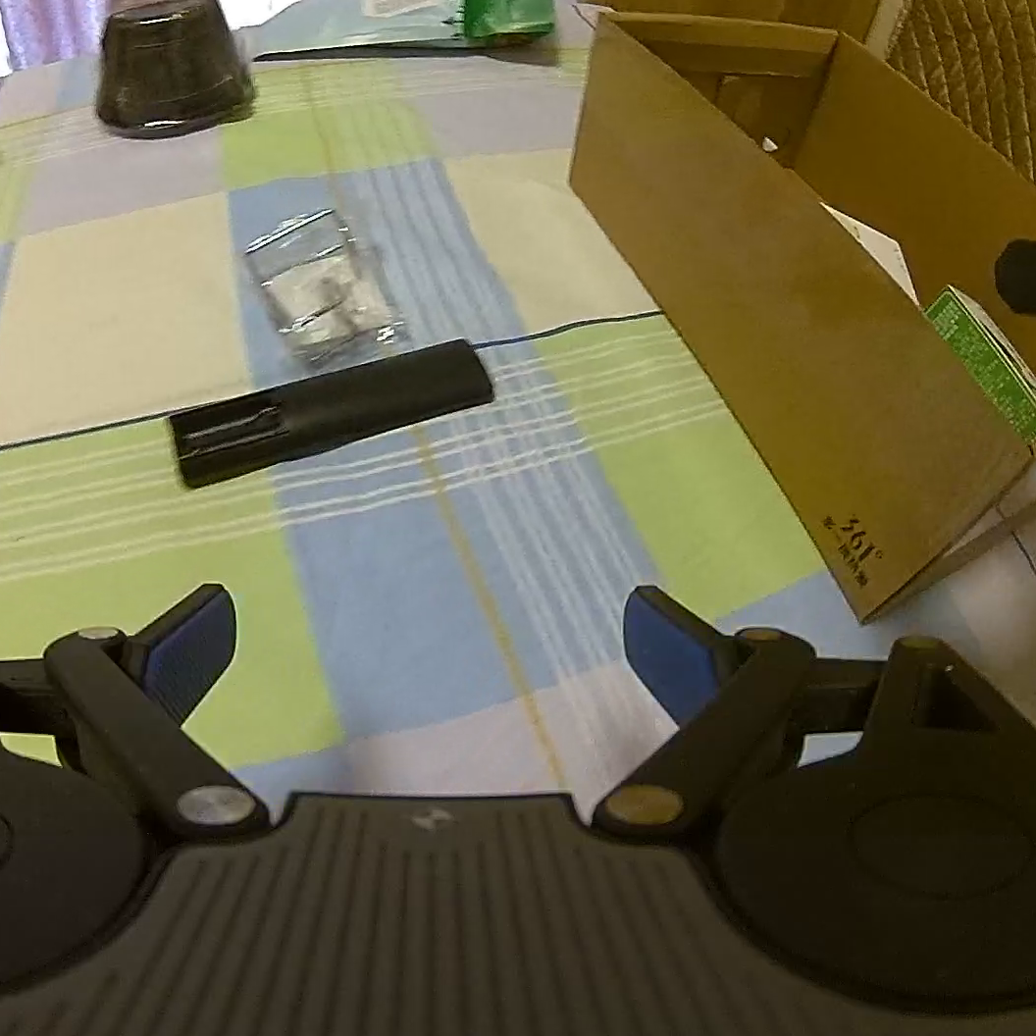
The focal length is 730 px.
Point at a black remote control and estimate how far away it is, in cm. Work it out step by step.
Position in the image: (332, 413)
Edges: (173, 453), (487, 371)
Size in pixels = √((487 − 173)² + (453 − 371)²) = 325 px
True size ≈ 15.1 cm
Distance from the camera = focal length × true size / size in pixels = 730 × 15.1 / 325 = 33.9 cm
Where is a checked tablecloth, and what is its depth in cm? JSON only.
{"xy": [57, 342], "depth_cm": 35.8}
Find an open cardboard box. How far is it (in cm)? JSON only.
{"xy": [773, 303], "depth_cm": 30.1}
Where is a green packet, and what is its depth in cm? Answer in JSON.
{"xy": [440, 4], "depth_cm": 55.8}
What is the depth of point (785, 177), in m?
0.27
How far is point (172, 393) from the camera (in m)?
0.34
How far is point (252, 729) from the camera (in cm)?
24.7
